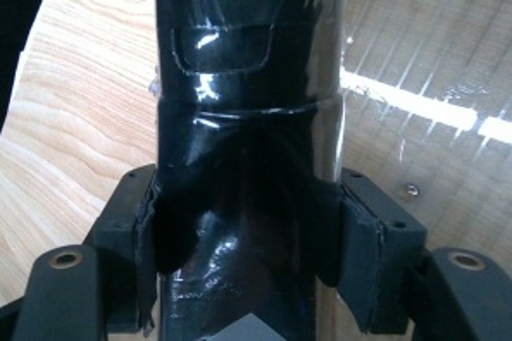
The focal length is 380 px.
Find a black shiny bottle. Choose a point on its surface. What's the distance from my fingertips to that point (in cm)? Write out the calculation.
Where the fingertips would meet: pixel (239, 193), depth ≈ 11.2 cm
Black shiny bottle: pixel (247, 186), depth ≈ 7.4 cm
Ahead = object depth - fingertip depth = 7.4 - 11.2 = -3.8 cm
Right of the fingertips ≈ -0.1 cm
Down from the fingertips ≈ -0.4 cm
Distance = √(ahead² + right² + down²) = √((-3.8)² + (-0.1)² + (-0.4)²) = 3.8 cm
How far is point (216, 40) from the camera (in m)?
0.07
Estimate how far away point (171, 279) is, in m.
0.08
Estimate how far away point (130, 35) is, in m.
0.26
